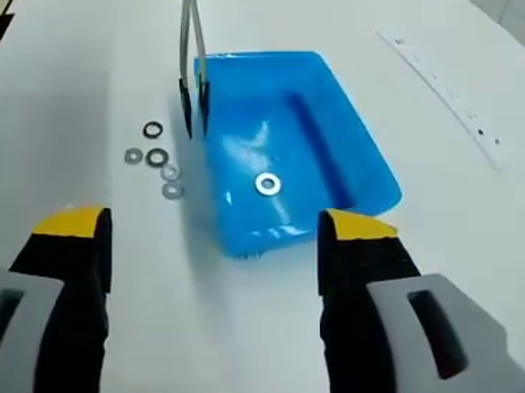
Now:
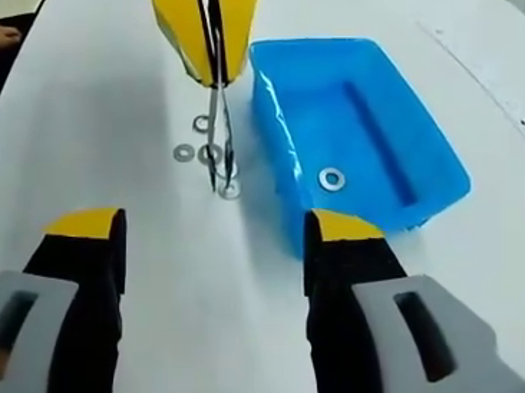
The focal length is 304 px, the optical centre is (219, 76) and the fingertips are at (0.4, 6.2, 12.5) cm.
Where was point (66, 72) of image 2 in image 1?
[35, 79]
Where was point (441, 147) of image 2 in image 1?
[374, 157]
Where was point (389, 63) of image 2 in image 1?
[332, 77]
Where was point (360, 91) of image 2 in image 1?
[304, 102]
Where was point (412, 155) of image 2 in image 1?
[349, 164]
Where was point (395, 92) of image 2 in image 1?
[335, 104]
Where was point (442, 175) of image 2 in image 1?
[375, 184]
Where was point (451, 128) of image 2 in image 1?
[392, 139]
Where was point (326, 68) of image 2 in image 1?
[272, 80]
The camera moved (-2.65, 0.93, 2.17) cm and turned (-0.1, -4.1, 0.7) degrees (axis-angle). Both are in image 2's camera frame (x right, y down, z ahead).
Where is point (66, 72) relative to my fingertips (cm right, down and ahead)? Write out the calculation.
Same point in image 1: (35, 79)
Lens distortion: too large to triangulate
Depth: about 29.6 cm
Right of the camera: about -16.3 cm
Down from the camera: about -0.4 cm
Offset = (right, down, depth) - fingertips = (-16.3, -0.4, 29.6) - (0.4, 6.2, 12.5) = (-16.7, -6.6, 17.1) cm
Between the fingers? no
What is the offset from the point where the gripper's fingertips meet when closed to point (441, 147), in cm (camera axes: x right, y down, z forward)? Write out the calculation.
Same point in image 1: (374, 157)
Lens distortion: too large to triangulate
Depth: about 16.5 cm
Right of the camera: about 15.4 cm
Down from the camera: about 4.9 cm
Offset = (right, down, depth) - fingertips = (15.4, 4.9, 16.5) - (0.4, 6.2, 12.5) = (15.0, -1.3, 4.0) cm
Between the fingers? no
